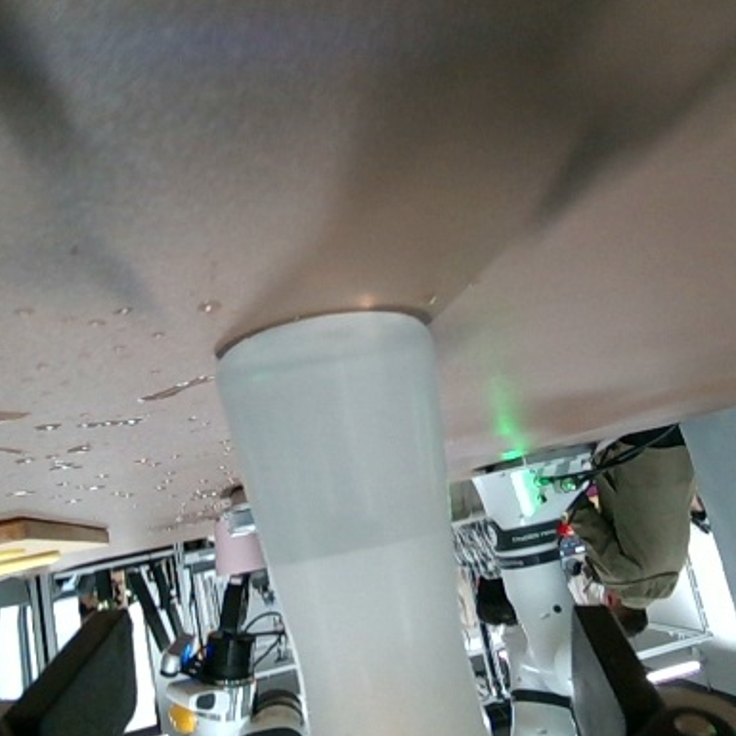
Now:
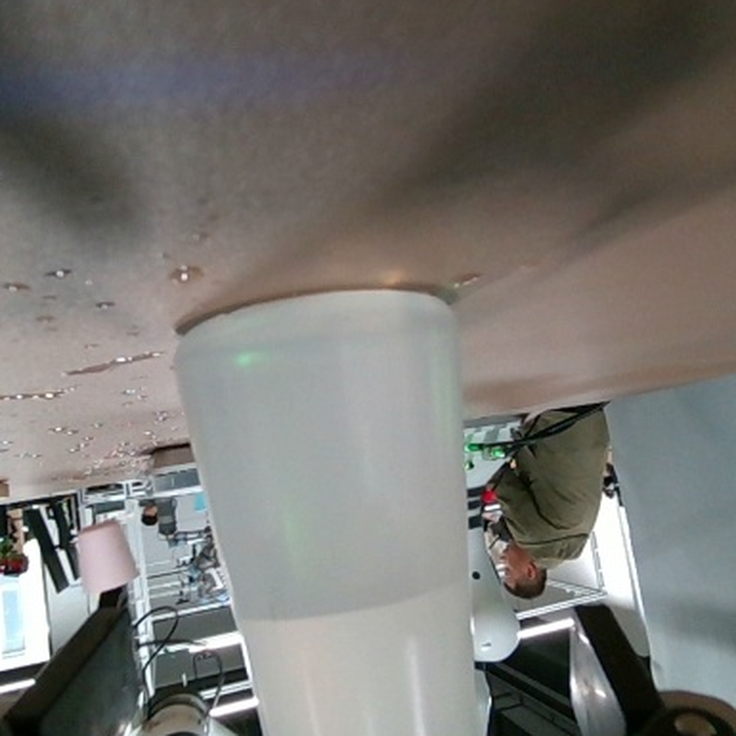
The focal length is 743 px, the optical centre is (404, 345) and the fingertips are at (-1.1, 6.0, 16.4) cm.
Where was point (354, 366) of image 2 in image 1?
[343, 380]
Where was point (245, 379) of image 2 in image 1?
[264, 394]
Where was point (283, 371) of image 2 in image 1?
[291, 386]
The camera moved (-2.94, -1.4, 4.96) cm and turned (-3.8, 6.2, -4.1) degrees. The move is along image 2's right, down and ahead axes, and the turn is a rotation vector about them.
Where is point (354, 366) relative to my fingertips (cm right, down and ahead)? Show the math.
Same point in image 1: (343, 380)
Lens distortion: small
With the camera's turn undone = (343, 380) rotated by (3.8, -6.2, 4.1) degrees = (261, 323)
Shift in x = 261 - 354 = -93 px
Pixels from centre = 261 - 404 = -143 px
Depth = (focal length * move right - pixels from centre * move ahead) / shift = (743 * (-2.94) - (-143) * 4.96) / (-93) = (-2184.42 - (-709.28)) / (-93) = -1475.14 / (-93) = 15.9 cm
Right of the camera = (x - centre x) * depth / focal length = (354 - 404) * 15.9 / 743 = -1.1 cm
Down from the camera = (y - centre y) * depth / focal length = (366 - 345) * 15.9 / 743 = 0.4 cm
From the fingertips = (right, down, depth) - fingertips = (-1.1, 0.4, 15.9) - (-1.1, 6.0, 16.4) = (0.0, -5.6, -0.5) cm
Between the fingers? no
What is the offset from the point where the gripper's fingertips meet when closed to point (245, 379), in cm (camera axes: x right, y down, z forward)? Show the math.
Same point in image 1: (264, 394)
Lens distortion: small
With the camera's turn undone = (264, 394) rotated by (3.8, -6.2, 4.1) degrees = (178, 332)
Shift in x = 178 - 245 = -67 px
Pixels from centre = 178 - 404 = -226 px
Depth = (focal length * move right - pixels from centre * move ahead) / shift = (743 * (-2.94) - (-226) * 4.96) / (-67) = (-2184.42 - (-1120.96)) / (-67) = -1063.46 / (-67) = 15.9 cm
Right of the camera = (x - centre x) * depth / focal length = (245 - 404) * 15.9 / 743 = -3.4 cm
Down from the camera = (y - centre y) * depth / focal length = (379 - 345) * 15.9 / 743 = 0.7 cm
From the fingertips = (right, down, depth) - fingertips = (-3.4, 0.7, 15.9) - (-1.1, 6.0, 16.4) = (-2.3, -5.3, -0.5) cm
Between the fingers? no
